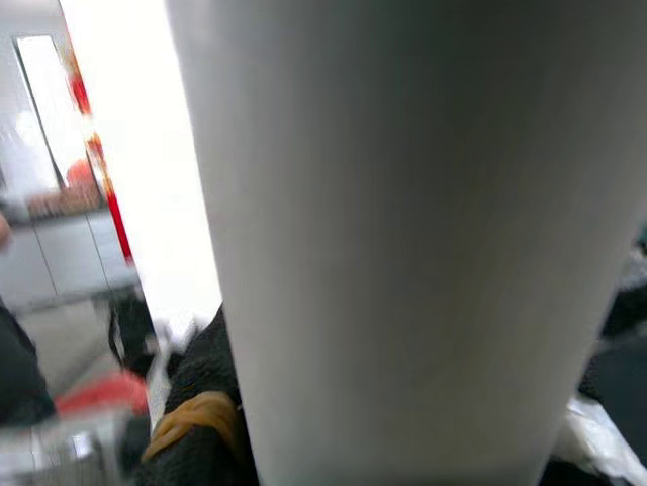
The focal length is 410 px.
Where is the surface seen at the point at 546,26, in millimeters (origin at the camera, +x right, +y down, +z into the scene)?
(19, -18, 37)

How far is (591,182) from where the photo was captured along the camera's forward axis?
4.3 cm

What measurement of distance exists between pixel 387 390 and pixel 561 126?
3.6 centimetres

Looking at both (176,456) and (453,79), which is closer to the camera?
(453,79)

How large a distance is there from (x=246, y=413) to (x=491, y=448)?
3.7cm

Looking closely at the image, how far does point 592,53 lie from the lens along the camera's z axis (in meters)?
0.038

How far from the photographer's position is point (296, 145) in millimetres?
43

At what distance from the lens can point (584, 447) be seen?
6.6cm

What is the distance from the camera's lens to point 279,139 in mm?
43

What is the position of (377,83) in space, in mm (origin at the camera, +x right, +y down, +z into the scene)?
(5, -14, 39)

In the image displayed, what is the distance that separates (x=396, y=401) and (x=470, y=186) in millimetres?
29

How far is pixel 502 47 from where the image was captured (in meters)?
0.037

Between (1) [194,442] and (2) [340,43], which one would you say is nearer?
(2) [340,43]

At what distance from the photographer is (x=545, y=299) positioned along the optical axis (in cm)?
4.8

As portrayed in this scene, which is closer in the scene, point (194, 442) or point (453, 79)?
point (453, 79)

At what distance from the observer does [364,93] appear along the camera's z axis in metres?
0.039

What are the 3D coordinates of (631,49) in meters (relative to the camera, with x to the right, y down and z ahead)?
(0.028, -0.017, 0.038)

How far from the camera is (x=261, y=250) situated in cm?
5.0

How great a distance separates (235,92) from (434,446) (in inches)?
2.05

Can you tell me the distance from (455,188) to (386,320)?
1.7cm

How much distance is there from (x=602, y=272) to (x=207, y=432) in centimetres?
5.9
